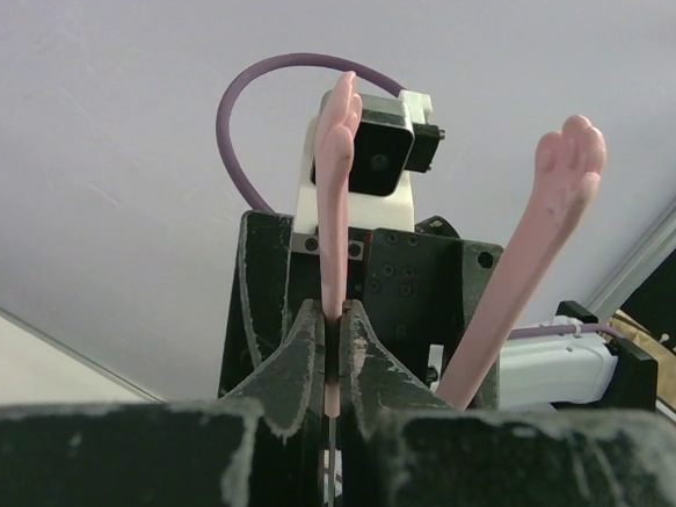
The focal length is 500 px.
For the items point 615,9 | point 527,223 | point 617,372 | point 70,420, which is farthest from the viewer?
point 615,9

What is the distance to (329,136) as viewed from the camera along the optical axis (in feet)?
0.380

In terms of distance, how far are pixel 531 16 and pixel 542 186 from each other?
64.1 centimetres

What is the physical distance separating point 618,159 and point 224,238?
0.575 meters

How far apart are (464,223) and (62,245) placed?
552 mm

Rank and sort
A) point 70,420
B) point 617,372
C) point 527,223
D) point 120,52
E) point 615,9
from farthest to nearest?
point 615,9 > point 120,52 > point 617,372 > point 527,223 > point 70,420

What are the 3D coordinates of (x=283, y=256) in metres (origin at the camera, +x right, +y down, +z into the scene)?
(-0.022, 0.001, 0.206)

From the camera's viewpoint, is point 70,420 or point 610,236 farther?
point 610,236

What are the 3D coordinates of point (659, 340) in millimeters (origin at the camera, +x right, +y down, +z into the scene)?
(580, 157, 895)

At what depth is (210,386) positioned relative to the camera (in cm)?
73.9

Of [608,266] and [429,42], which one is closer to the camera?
[429,42]

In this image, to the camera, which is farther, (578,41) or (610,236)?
(610,236)

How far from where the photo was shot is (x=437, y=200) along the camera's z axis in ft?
2.319

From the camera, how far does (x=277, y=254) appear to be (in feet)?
0.676

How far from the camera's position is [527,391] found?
394 millimetres

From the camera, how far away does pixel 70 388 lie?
1.858ft

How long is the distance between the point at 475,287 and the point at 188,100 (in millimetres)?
527

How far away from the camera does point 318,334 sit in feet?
0.375

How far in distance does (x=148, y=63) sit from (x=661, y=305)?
3.018 feet

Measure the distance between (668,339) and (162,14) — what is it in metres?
0.950

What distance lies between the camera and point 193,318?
709 mm

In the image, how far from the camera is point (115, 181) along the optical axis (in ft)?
2.134

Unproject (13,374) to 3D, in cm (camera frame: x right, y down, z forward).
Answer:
(-34.4, 12.8, 53.0)
